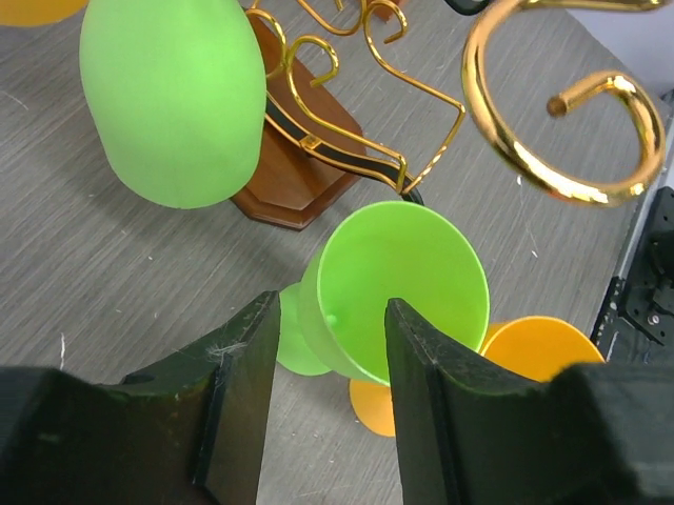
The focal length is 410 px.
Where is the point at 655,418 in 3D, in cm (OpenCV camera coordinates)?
(2.5, 1.3, 3.2)

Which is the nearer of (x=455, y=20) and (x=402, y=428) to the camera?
(x=402, y=428)

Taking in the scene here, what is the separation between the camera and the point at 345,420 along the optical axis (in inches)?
12.61

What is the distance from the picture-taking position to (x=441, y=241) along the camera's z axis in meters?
0.20

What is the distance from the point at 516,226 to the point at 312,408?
0.904ft

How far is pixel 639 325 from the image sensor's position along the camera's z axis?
0.43 meters

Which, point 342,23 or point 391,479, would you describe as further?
point 342,23

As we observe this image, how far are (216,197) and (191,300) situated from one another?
12.3 cm

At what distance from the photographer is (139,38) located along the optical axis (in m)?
0.14

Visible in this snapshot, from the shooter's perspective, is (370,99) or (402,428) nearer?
(402,428)

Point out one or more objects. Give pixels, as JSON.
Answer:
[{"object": "green wine glass", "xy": [405, 278]}]

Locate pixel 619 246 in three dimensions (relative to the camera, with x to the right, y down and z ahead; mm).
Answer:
(325, -9, 470)

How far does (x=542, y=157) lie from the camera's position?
46.5cm

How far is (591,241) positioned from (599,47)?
29.3 centimetres

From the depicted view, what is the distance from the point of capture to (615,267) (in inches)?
18.03

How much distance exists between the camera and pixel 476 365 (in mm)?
83

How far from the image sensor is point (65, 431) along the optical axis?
0.04 meters

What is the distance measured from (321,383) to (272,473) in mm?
72
